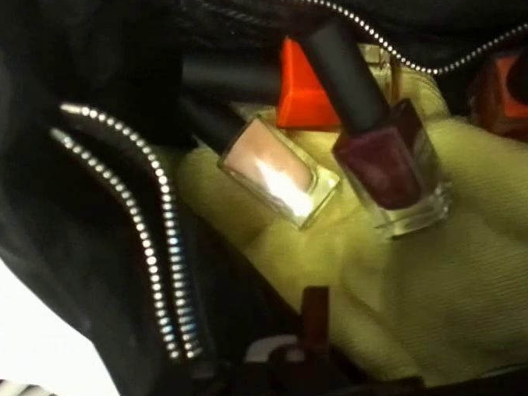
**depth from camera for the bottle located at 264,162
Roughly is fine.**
22 cm

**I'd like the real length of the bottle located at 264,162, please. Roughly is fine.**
7 cm

